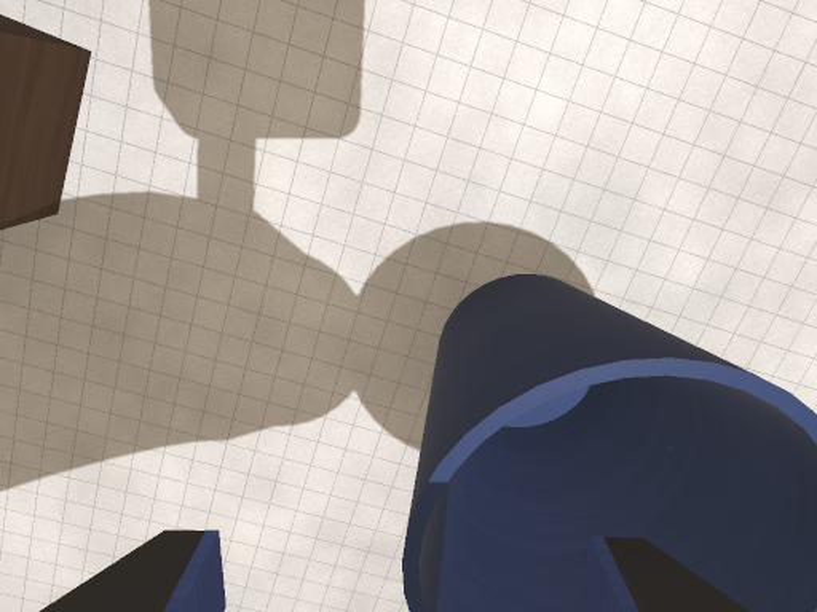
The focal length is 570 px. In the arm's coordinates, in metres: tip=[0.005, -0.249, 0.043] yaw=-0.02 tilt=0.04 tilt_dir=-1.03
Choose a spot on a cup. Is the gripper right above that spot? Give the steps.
Cup: pixel (600, 459)
Where the gripper would land: (402, 361)
Gap right in the image: about 0.058 m
Gap up in the image: about -0.019 m
Image right, in the arm's axes = (cos(yaw), sin(yaw)) = (cos(-0.02), sin(-0.02)) = (1.000, -0.020)
Image up, in the arm's axes = (-sin(yaw), cos(yaw)) = (0.020, 1.000)
Move = gap right * image right + gap up * image up = 0.058 * (1.000, -0.020) + (-0.019) * (0.020, 1.000) = (0.058, -0.020) m
Target = tip + move = (0.005, -0.249) + (0.058, -0.020) = (0.063, -0.269) m
Length of the move = sqrt(0.058^2 + (-0.020)^2) = 0.061 m
Lined up (within 0.02 m)? 0.061 >= 0.02, so no
